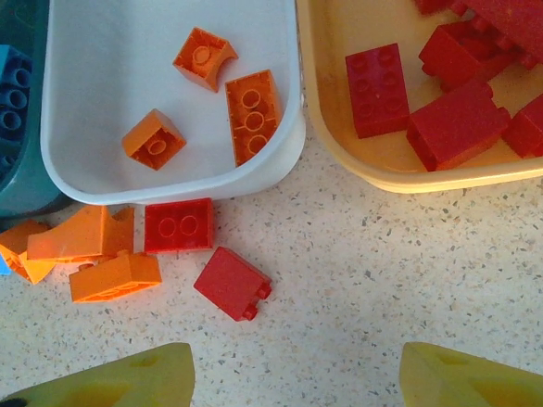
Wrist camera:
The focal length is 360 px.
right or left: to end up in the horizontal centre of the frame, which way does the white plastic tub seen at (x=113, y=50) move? right
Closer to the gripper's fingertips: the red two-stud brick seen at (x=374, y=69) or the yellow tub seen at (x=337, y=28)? the red two-stud brick
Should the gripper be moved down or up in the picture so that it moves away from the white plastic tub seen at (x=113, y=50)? down
